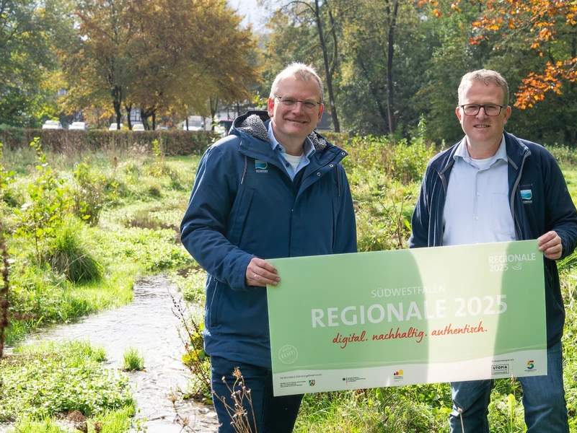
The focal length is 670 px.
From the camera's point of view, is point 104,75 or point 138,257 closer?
point 138,257

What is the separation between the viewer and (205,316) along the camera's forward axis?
3.01m

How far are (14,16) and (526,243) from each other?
43.4 metres

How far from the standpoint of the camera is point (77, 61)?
1488 inches

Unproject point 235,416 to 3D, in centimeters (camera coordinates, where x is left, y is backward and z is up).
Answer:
(21, -261, -78)

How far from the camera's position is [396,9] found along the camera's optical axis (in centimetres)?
3907

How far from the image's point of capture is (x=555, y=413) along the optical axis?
2993 mm

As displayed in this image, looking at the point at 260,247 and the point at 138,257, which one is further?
the point at 138,257

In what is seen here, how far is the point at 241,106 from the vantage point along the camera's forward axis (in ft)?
237

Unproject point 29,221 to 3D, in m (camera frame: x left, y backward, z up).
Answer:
(3.35, -8.64, -0.06)

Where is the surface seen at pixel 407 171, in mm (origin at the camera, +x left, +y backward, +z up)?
(-2619, -14745, 995)

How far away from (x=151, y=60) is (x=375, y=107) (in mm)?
17952

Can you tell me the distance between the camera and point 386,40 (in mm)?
42476

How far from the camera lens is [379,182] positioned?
13.0m

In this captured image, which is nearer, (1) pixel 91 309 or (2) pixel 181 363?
(2) pixel 181 363

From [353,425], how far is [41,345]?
3379mm

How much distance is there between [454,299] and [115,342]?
4466mm

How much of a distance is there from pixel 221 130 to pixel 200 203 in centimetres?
853

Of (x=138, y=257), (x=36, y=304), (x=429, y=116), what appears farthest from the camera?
(x=429, y=116)

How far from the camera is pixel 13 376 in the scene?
490cm

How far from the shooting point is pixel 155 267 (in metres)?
10.1

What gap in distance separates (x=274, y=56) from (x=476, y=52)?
560 inches

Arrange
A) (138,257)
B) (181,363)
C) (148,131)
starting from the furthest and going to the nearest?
1. (148,131)
2. (138,257)
3. (181,363)
